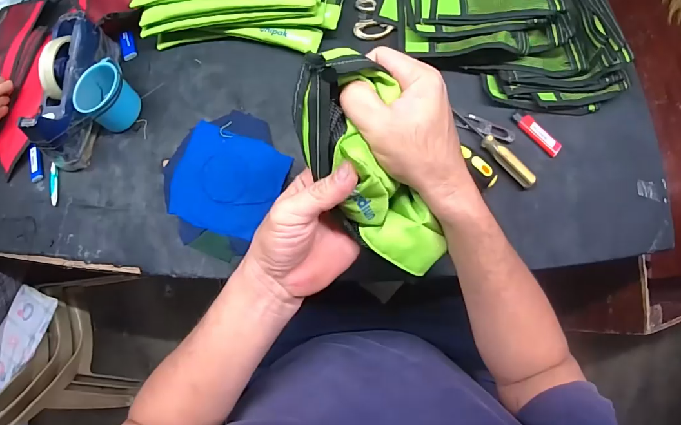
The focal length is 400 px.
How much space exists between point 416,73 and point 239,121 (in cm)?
28.6

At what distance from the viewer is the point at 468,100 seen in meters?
0.507

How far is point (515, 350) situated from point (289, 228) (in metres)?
0.249

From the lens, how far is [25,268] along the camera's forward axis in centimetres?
63.5

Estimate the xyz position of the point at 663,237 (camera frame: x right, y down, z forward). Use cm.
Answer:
(49.9, 5.4, 45.7)

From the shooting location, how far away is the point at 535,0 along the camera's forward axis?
435 millimetres

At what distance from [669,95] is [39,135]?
167.6 cm

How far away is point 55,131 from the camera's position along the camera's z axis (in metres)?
0.408

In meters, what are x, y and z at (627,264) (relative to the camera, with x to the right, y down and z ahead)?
(0.596, 0.124, 0.655)

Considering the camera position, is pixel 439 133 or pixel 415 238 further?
pixel 415 238

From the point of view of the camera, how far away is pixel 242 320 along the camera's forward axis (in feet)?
1.058

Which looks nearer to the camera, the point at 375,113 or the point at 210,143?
the point at 375,113

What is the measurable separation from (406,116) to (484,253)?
133mm

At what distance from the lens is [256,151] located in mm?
475

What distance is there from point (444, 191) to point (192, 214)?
31.1 cm

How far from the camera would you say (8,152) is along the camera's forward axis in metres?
0.481

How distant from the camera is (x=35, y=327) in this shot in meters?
0.603

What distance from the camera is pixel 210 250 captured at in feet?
1.523

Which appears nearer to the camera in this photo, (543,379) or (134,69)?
(543,379)

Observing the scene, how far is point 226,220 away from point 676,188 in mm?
1484

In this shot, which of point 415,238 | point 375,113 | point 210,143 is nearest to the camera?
point 375,113

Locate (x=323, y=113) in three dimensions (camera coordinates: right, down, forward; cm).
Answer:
(-1.2, -7.0, 27.2)

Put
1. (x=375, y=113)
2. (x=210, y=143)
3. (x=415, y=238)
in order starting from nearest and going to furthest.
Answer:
(x=375, y=113) → (x=415, y=238) → (x=210, y=143)
